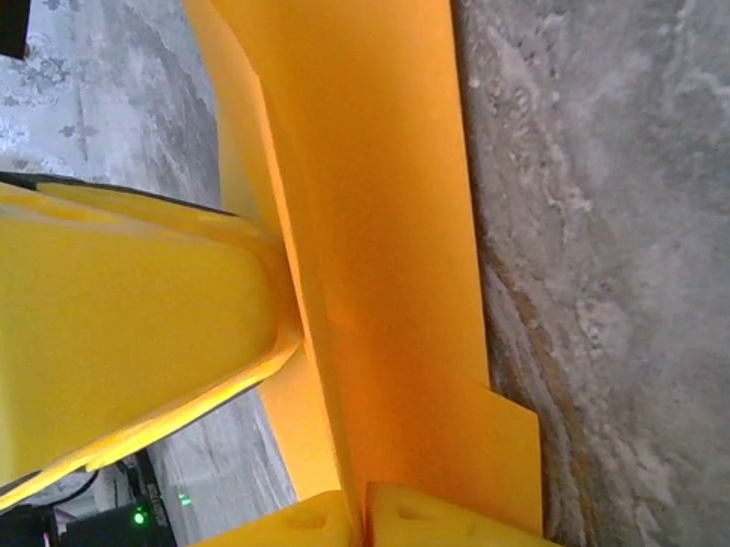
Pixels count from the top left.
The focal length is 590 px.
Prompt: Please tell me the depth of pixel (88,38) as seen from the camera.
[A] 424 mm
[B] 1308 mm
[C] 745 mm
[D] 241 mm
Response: A

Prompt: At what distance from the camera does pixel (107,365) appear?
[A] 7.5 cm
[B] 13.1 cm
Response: A

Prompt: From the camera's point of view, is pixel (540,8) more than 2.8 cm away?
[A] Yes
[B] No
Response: A

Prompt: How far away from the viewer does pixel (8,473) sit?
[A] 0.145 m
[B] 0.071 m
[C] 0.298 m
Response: B

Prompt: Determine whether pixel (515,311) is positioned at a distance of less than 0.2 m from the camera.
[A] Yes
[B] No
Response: A

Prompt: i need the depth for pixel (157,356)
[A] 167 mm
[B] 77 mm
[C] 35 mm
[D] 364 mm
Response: B

